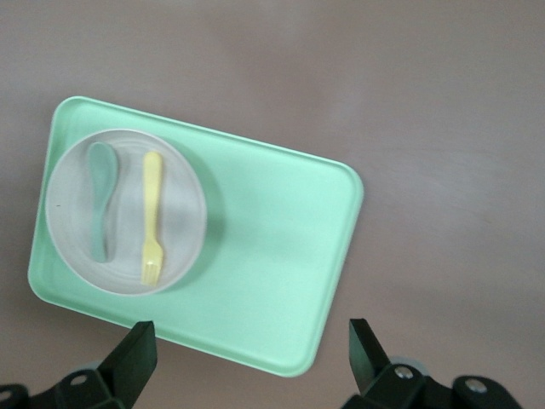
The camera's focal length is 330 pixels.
width check, the plate at (69, 196) vs 270 millimetres: is it wider
Write 1 for yes and 0 for no.
0
What's the distance from my viewpoint to the plate at (69, 196)?
about 398 millimetres
Report the depth value at the grey-green spoon.
about 379 millimetres
